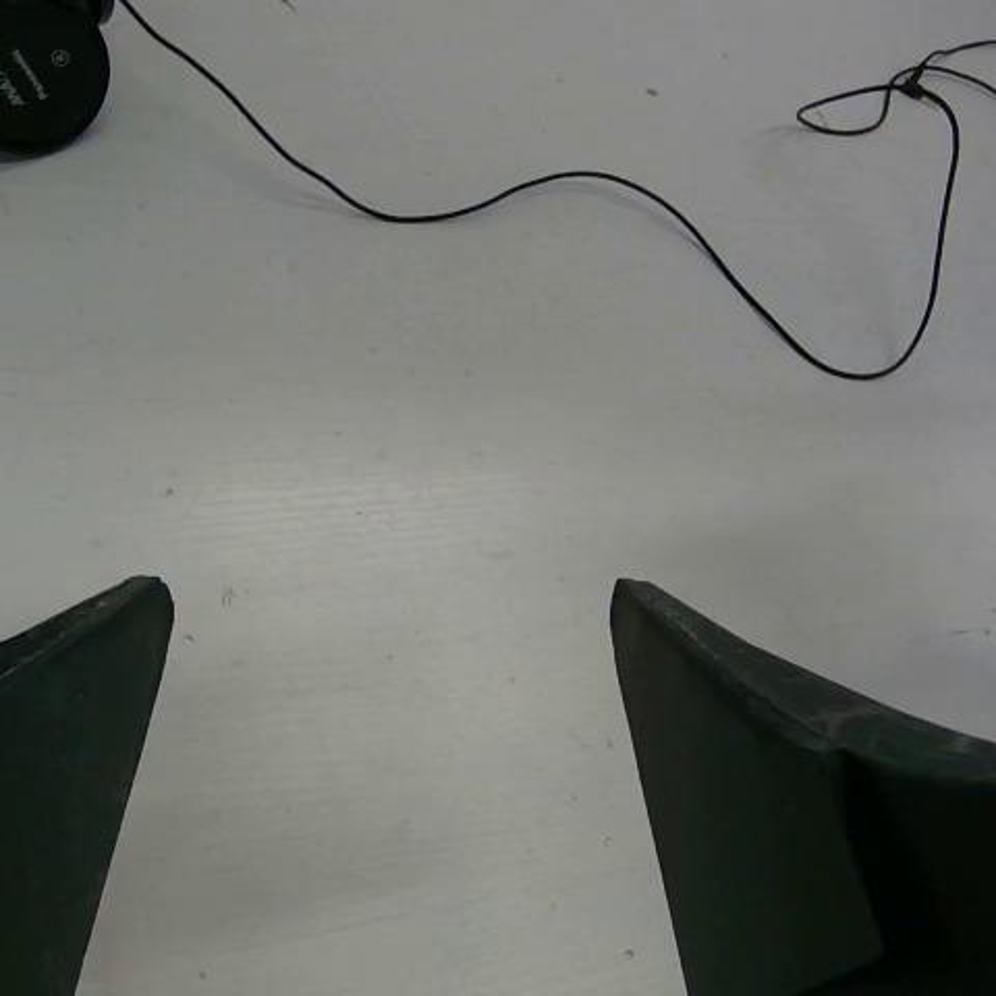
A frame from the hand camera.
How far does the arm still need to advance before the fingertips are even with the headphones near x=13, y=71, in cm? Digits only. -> 24.7
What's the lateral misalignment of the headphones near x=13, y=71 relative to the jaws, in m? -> 0.153 to the left
